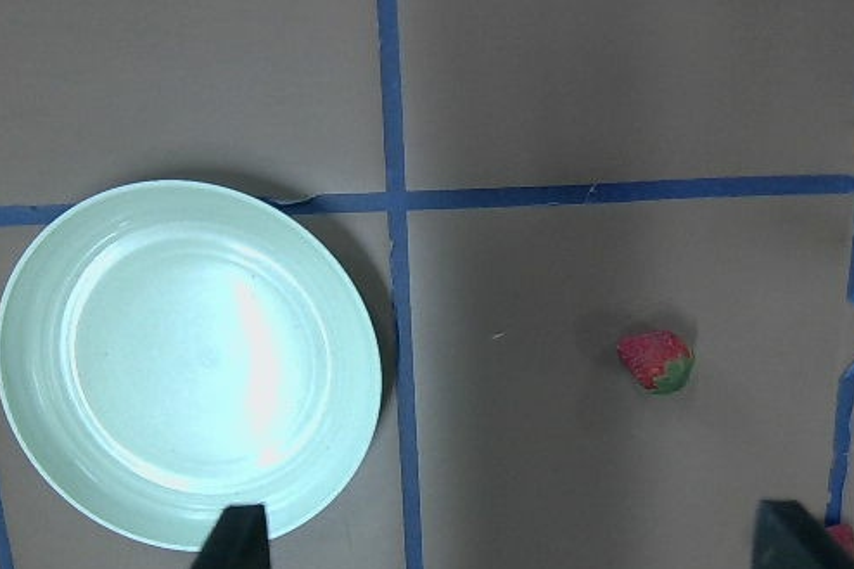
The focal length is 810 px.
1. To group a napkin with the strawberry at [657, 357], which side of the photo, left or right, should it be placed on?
right
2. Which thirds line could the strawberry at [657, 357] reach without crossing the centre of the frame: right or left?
right
